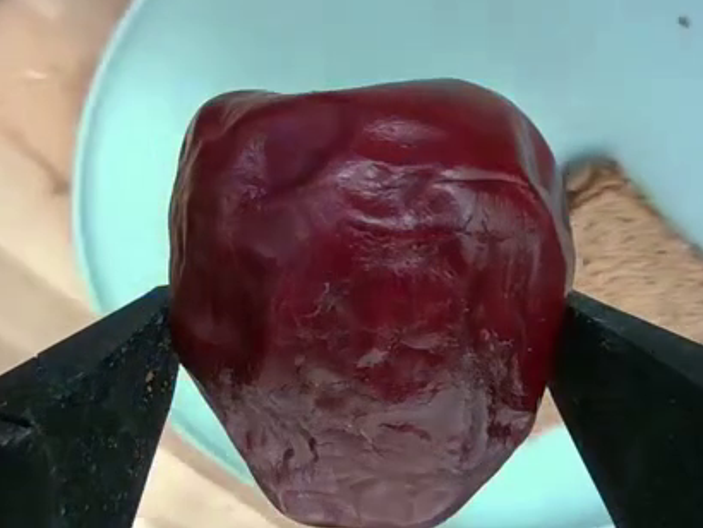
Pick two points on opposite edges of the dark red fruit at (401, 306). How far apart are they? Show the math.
Real span ≈ 6.3 cm
Edge pixels: (172, 306), (564, 306)
Apparent span = 564 − 172 = 392 px
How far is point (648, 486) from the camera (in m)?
0.076
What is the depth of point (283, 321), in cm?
8.1
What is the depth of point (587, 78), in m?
0.163
